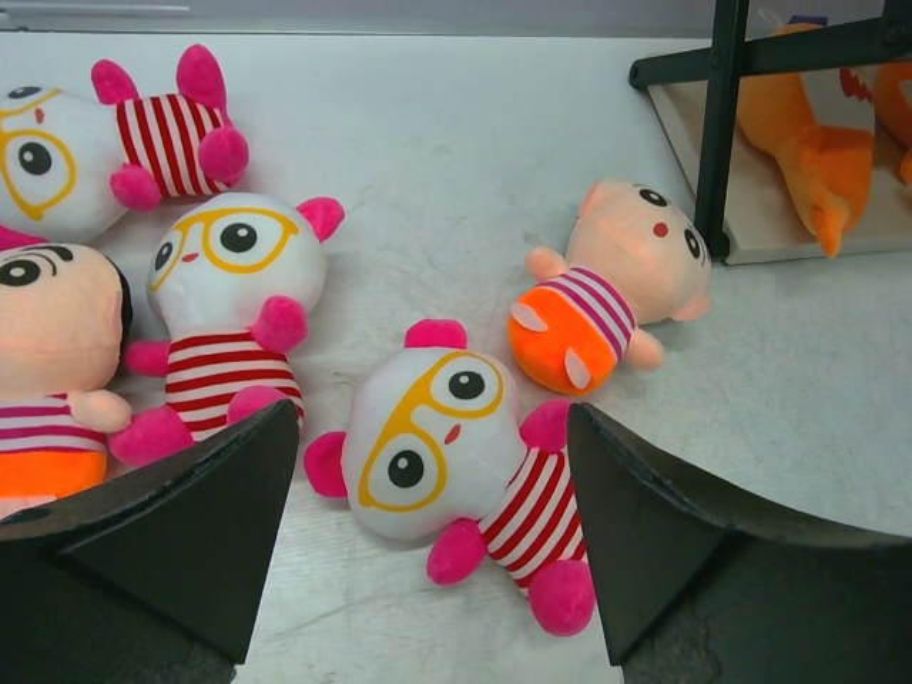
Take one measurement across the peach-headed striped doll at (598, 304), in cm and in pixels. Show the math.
Physical span ≈ 16.1 cm
Edge pixels: (530, 376), (684, 216)
Apparent span = √((684 - 530)² + (376 - 216)²) = 222 px
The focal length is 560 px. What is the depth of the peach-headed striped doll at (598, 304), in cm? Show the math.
Depth = focal length × physical span / apparent span = 560 × 16.1 / 222 = 40.6 cm
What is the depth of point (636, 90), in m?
0.58
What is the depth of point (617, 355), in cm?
38.7
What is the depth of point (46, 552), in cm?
5.9
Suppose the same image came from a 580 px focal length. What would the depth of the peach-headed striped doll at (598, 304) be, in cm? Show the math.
Depth = focal length × physical span / apparent span = 580 × 16.1 / 222 = 42.1 cm
